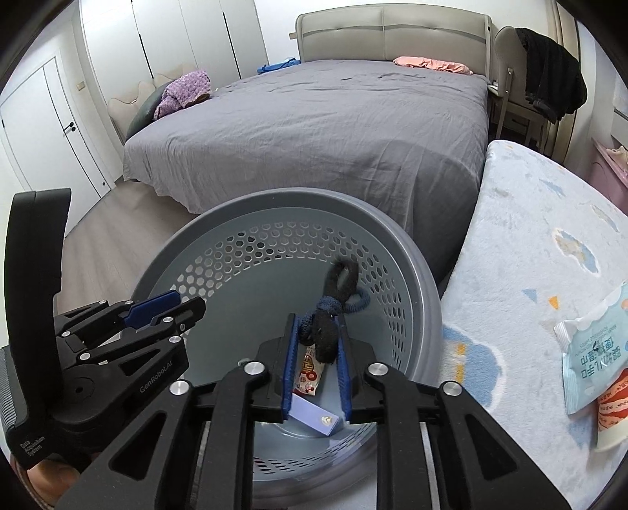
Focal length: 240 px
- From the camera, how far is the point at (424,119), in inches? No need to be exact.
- 11 in from the camera.
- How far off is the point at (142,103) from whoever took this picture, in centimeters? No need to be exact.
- The camera is 125 cm from the point at (142,103).
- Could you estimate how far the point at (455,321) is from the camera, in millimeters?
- It's 144 mm away.
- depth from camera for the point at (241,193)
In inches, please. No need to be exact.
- 18 in, roughly.
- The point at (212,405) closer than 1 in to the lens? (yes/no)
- No.
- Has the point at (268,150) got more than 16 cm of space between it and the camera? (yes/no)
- Yes.
